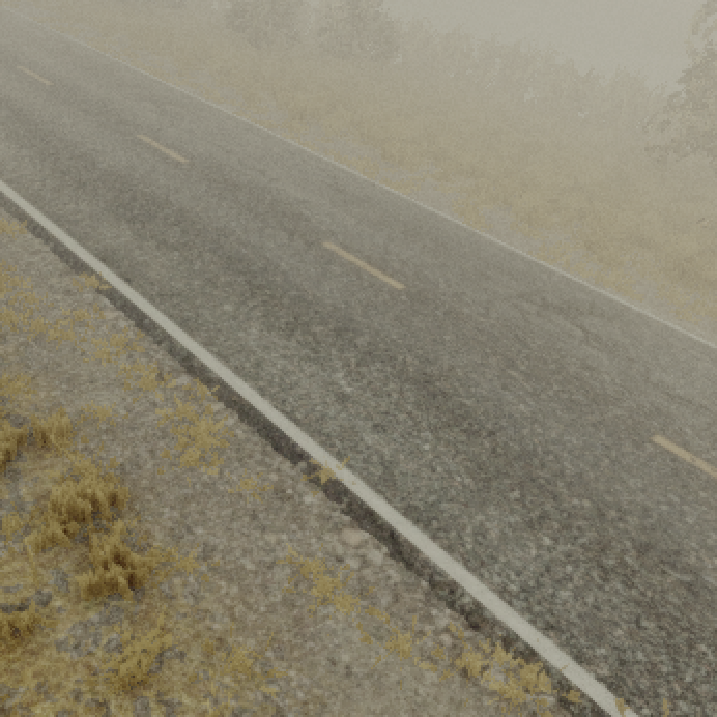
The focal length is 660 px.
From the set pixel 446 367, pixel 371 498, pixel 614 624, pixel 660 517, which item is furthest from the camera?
pixel 446 367

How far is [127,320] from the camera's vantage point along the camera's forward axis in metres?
8.57

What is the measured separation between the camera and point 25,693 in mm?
4225

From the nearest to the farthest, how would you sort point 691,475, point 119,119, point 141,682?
point 141,682
point 691,475
point 119,119

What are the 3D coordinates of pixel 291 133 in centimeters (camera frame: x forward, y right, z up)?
(1718, -177, 544)

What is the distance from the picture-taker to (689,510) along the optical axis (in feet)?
23.6

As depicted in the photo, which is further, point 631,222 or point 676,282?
point 631,222

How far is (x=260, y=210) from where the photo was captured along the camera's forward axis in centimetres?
1206

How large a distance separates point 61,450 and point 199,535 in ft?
5.48

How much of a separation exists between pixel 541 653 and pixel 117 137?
1291 cm

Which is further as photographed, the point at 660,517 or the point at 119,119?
the point at 119,119

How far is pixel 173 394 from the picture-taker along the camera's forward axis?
24.5 ft

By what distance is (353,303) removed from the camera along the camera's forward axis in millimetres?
9708

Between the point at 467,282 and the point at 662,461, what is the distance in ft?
14.3

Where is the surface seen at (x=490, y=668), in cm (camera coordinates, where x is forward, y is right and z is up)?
(525, 106, -253)

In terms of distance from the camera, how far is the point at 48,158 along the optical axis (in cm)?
1244

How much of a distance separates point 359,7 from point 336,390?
22.1 m

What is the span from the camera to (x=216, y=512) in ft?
19.9

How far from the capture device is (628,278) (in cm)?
1315

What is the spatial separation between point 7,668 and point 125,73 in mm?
18399

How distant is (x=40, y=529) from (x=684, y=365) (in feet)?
29.3

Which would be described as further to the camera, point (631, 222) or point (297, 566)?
point (631, 222)

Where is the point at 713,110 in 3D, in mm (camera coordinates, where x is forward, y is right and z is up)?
(18603, 8679, 5962)
